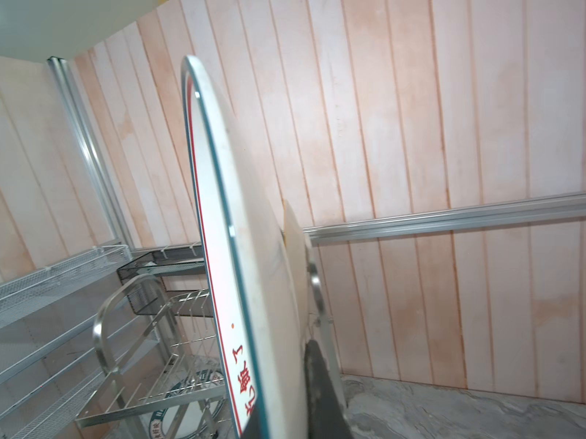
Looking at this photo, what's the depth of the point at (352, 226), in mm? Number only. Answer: 551
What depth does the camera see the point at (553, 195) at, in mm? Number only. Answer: 417
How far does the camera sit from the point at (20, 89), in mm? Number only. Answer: 651
